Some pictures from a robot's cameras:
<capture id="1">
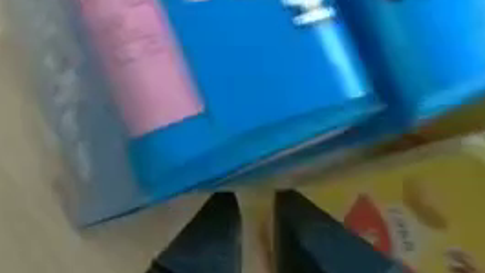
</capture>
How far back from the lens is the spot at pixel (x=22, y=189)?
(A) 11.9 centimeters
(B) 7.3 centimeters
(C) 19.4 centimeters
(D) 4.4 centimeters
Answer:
C
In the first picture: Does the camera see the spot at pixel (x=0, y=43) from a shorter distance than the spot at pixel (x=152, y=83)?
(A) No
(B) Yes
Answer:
A
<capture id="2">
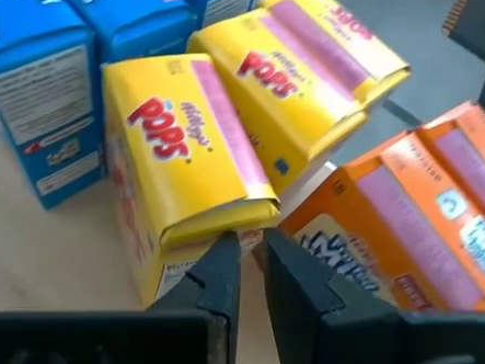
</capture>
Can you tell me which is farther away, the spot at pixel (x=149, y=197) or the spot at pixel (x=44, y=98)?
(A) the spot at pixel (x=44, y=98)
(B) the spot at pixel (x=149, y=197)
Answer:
A
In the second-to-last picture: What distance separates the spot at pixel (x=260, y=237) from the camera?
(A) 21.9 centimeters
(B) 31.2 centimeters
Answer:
A
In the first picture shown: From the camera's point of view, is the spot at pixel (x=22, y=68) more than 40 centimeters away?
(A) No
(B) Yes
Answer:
A
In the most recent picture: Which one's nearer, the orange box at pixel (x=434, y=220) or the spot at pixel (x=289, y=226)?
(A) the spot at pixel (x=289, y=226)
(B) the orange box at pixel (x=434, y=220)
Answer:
B
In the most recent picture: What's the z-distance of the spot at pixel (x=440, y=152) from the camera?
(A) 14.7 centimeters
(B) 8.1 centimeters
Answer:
A
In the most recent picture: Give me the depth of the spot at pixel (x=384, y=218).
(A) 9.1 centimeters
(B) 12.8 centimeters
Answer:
B
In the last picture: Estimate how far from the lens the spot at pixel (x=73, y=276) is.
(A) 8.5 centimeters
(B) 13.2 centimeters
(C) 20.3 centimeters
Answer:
C
